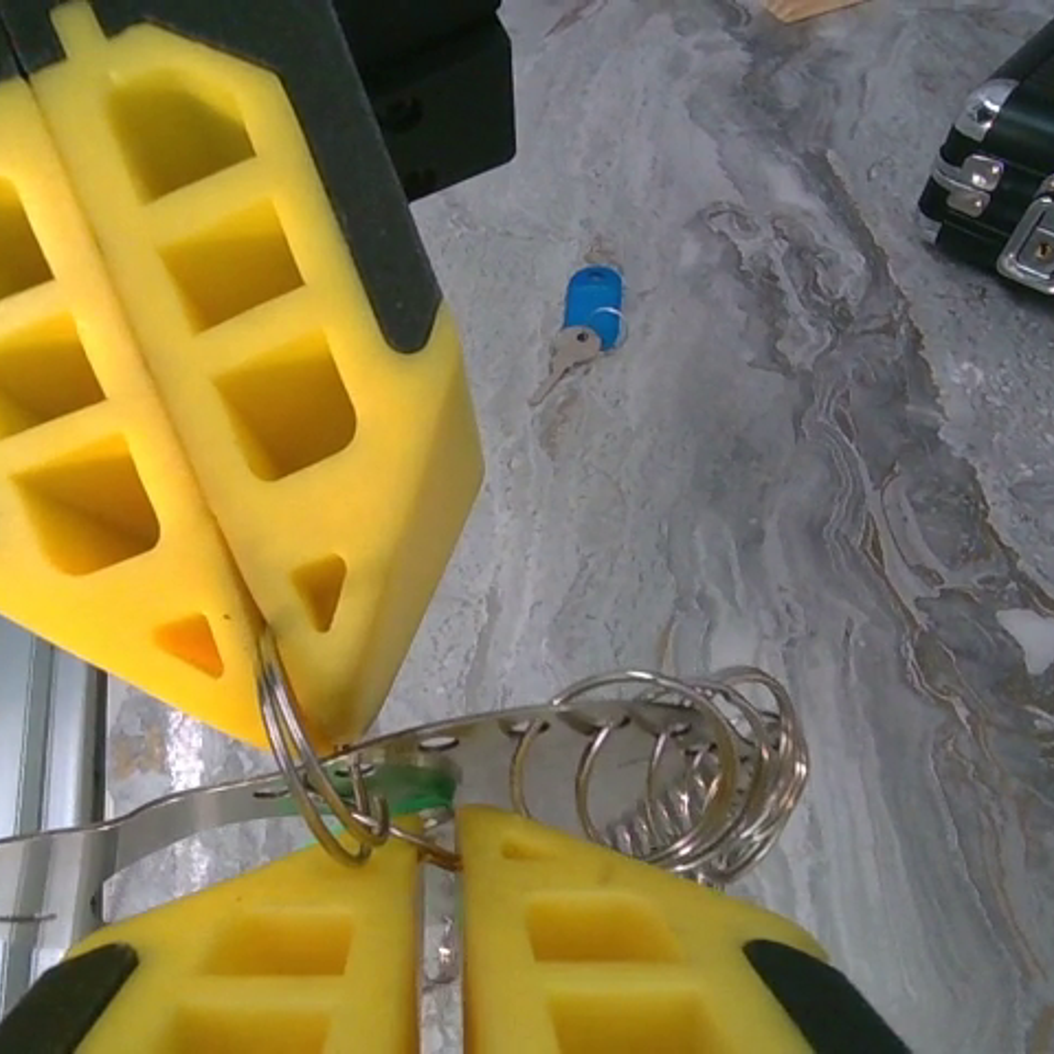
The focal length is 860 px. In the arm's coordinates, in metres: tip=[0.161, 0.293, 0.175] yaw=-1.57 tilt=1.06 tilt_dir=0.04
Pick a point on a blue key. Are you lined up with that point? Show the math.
Blue key: pixel (589, 306)
Spot straight below the gripper: (482, 1014)
Gap right in the picture ≈ 0.056 m
Gap up in the picture ≈ 0.252 m
Picture right, in the arm's axes = (cos(yaw), sin(yaw)) = (cos(-1.57), sin(-1.57)) = (0.001, -1.000)
Picture up, in the arm's axes = (-sin(yaw), cos(yaw)) = (1.000, 0.001)
Move = gap right · picture right + gap up · picture up = 0.056 · (0.001, -1.000) + 0.252 · (1.000, 0.001) = (0.252, -0.056) m
New position = tip + move = (0.161, 0.293) + (0.252, -0.056) = (0.413, 0.237) m
Length of the move = √(0.252² + (-0.056)²) = 0.258 m
Lined up (within 0.02 m)? 0.258 ≥ 0.02, so no
